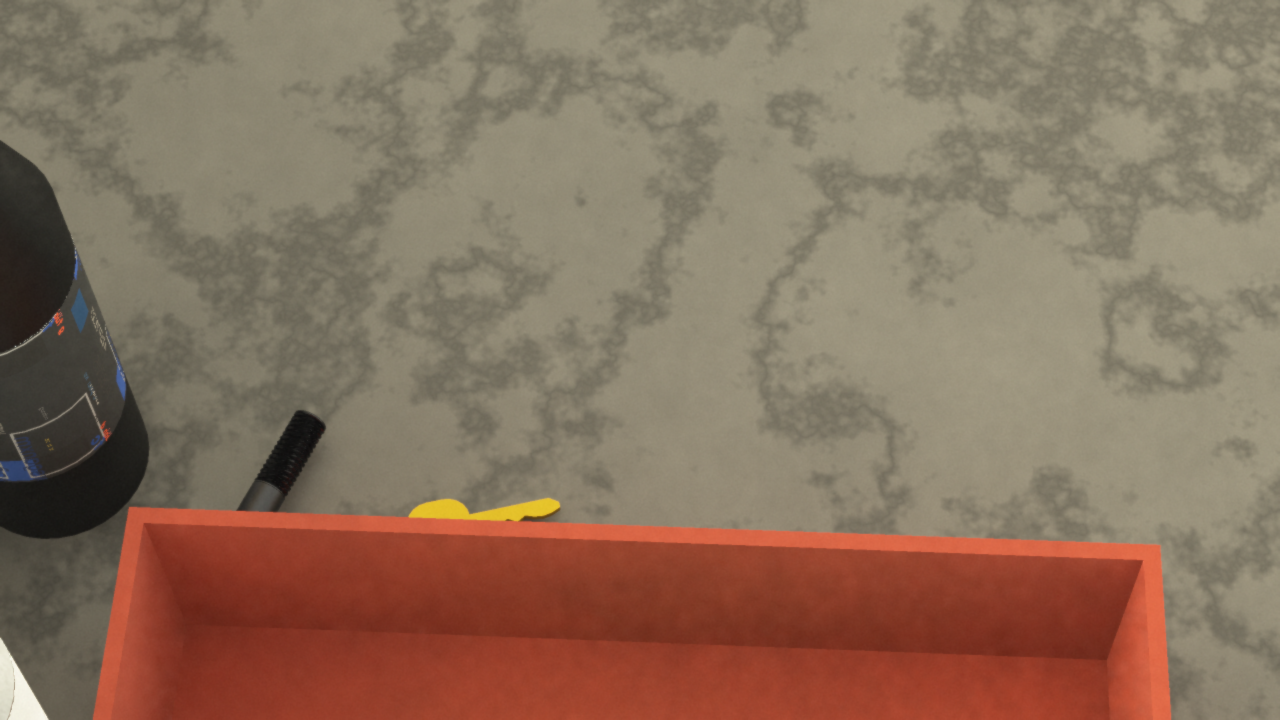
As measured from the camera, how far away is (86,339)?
29.10 inches

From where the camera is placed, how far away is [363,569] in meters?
0.74

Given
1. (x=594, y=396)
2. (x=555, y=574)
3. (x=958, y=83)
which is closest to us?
(x=555, y=574)

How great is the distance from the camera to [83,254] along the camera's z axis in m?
0.86

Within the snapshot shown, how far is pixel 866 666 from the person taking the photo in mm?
776

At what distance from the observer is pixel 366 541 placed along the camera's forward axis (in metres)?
0.73

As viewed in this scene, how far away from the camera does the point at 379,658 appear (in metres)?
0.78

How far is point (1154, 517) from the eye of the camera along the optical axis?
0.80m

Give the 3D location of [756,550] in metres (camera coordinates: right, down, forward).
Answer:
(0.034, 0.055, 0.720)

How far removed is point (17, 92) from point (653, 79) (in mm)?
230

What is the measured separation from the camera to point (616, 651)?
780 mm

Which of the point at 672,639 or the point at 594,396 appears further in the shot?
the point at 594,396

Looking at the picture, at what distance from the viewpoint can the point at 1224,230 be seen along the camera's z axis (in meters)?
0.86

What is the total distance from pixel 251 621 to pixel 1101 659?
0.27 meters

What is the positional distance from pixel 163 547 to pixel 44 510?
2.74 inches

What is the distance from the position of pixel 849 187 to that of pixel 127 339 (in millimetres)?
255

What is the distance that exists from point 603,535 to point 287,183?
0.22 metres

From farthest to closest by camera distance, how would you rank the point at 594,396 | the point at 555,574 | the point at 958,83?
the point at 958,83 → the point at 594,396 → the point at 555,574

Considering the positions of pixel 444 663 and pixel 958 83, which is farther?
pixel 958 83

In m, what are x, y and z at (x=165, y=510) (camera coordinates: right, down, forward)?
(-0.139, 0.044, 0.726)

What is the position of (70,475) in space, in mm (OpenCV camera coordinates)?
(-178, 36, 776)

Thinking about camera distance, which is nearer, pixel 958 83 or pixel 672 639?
pixel 672 639

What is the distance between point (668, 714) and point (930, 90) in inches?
10.16
